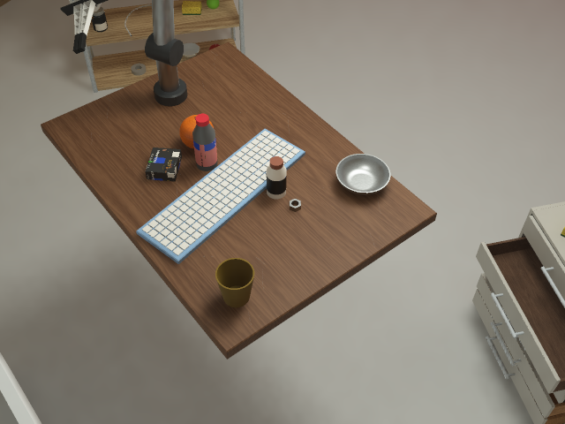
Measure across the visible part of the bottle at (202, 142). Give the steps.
Real size ≈ 5.1 cm
Opposite edges: (193, 143), (215, 141)
Size in pixels = √((215 - 193)² + (143 - 141)²) = 22 px
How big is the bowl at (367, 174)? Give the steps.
Real size ≈ 12.6 cm
Opposite edges: (336, 174), (390, 174)
Size in pixels = 390 - 336 = 54 px
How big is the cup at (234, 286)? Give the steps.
Real size ≈ 9.7 cm
Opposite edges: (234, 258), (234, 306)
Size in pixels = 306 - 258 = 48 px
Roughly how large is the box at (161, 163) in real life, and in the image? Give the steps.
Real size ≈ 7.5 cm
Opposite edges: (148, 163), (180, 165)
Size in pixels = √((180 - 148)² + (165 - 163)²) = 32 px
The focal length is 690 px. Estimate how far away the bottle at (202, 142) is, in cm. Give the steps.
Depth = focal length · real size / size in pixels = 690 · 5.1 / 22 = 160.0 cm
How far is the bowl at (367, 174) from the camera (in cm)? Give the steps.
Depth = focal length · real size / size in pixels = 690 · 12.6 / 54 = 161.0 cm
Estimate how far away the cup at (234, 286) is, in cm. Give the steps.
Depth = focal length · real size / size in pixels = 690 · 9.7 / 48 = 139.4 cm
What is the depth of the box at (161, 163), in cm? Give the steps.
Depth = focal length · real size / size in pixels = 690 · 7.5 / 32 = 161.7 cm
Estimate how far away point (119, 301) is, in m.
2.478
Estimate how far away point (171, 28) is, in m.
1.661
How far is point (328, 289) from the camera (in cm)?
145.0
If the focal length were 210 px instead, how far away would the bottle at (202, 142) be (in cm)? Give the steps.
Depth = focal length · real size / size in pixels = 210 · 5.1 / 22 = 48.7 cm
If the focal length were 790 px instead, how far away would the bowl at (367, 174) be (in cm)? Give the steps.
Depth = focal length · real size / size in pixels = 790 · 12.6 / 54 = 184.3 cm
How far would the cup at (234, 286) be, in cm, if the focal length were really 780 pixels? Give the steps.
Depth = focal length · real size / size in pixels = 780 · 9.7 / 48 = 157.6 cm
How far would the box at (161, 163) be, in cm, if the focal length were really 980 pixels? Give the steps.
Depth = focal length · real size / size in pixels = 980 · 7.5 / 32 = 229.7 cm
